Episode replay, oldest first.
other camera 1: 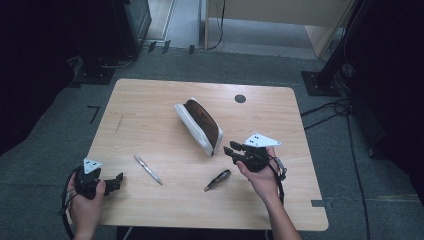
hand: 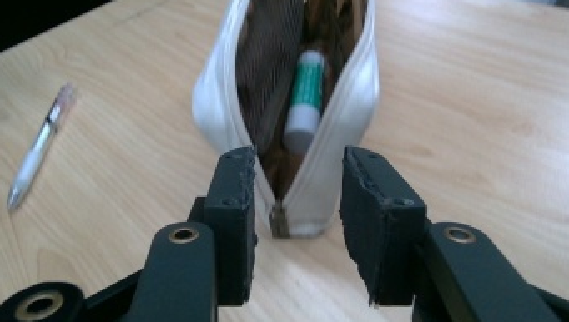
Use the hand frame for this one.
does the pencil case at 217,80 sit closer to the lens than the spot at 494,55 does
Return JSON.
{"estimate": true}
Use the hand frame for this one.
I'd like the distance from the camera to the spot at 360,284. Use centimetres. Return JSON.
{"estimate_cm": 19.7}
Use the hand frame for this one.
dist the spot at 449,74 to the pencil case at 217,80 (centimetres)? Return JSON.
{"estimate_cm": 22.6}
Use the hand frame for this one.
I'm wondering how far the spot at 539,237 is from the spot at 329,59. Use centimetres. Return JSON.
{"estimate_cm": 19.9}
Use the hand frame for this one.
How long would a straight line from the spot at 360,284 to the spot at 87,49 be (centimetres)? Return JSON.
{"estimate_cm": 39.0}
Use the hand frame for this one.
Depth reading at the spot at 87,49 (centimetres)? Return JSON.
{"estimate_cm": 40.4}
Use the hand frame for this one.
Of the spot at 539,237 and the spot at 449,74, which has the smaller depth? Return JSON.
{"estimate": "spot at 539,237"}
